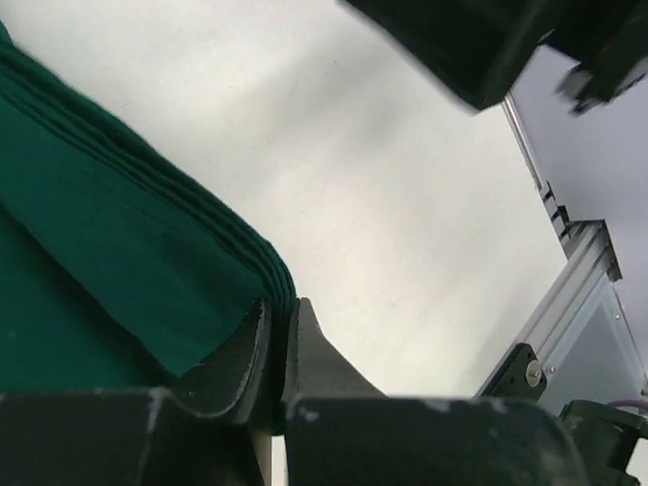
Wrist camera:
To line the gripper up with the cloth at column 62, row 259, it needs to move 11.8 cm to the left.
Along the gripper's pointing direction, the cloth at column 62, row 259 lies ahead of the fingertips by 6.0 cm.
